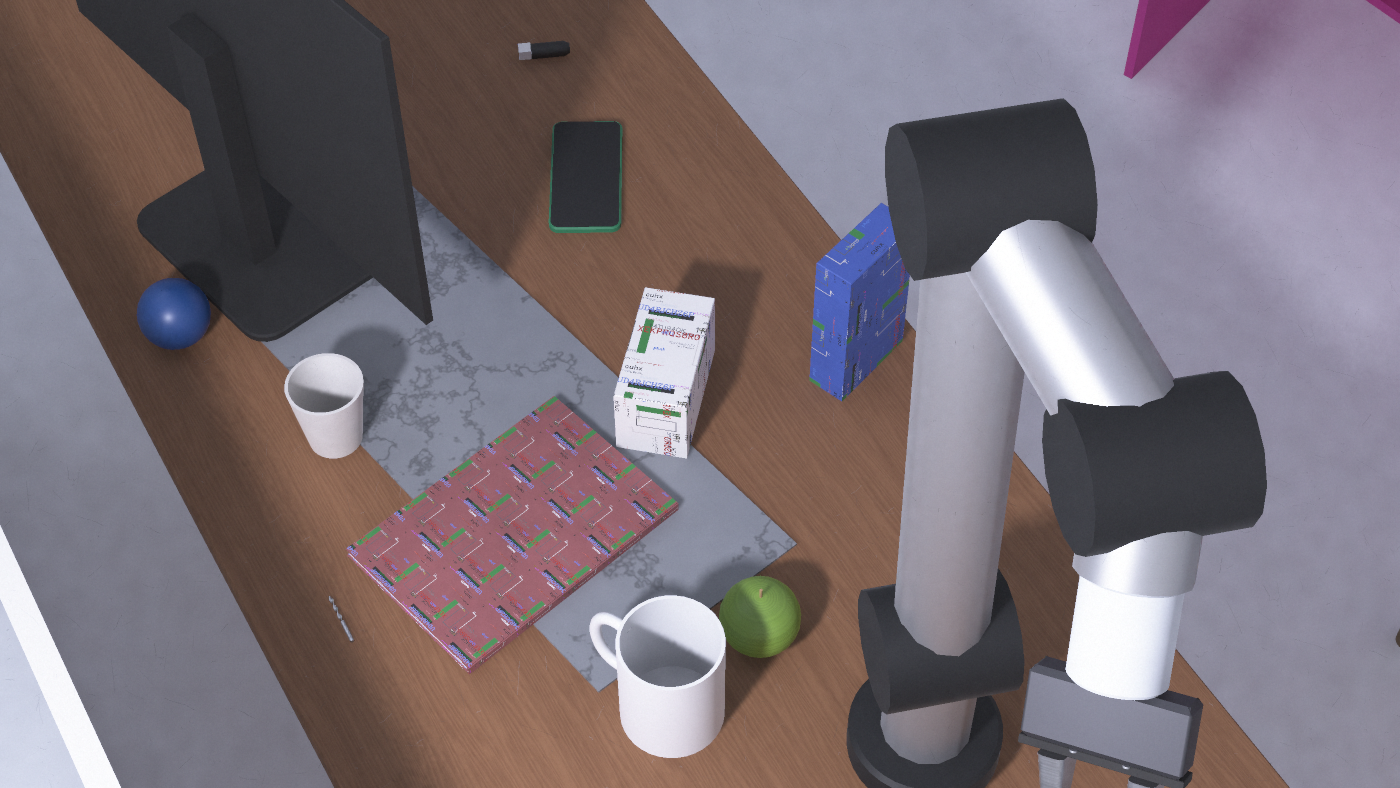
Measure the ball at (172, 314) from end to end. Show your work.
Actual span ≈ 6.5 cm
Edges: (137, 314), (210, 314)
Span in pixels = 210 - 137 = 73 px
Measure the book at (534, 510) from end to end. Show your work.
Actual span ≈ 24.0 cm
Edges: (406, 612), (614, 448)
Span in pixels = √((614 - 406)² + (612 - 448)²) = 265 px
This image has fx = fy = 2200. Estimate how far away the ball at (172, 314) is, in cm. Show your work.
Depth = focal length · actual span / span in pixels = 2200 · 6.5 / 73 = 195.9 cm
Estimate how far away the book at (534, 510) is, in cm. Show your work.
Depth = focal length · actual span / span in pixels = 2200 · 24.0 / 265 = 199.2 cm
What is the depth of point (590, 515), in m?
1.916
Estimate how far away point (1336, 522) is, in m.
2.727
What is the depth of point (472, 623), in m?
1.849
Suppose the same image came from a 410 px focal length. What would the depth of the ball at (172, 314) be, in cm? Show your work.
Depth = focal length · actual span / span in pixels = 410 · 6.5 / 73 = 36.5 cm
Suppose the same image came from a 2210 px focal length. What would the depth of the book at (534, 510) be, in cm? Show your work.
Depth = focal length · actual span / span in pixels = 2210 · 24.0 / 265 = 200.2 cm
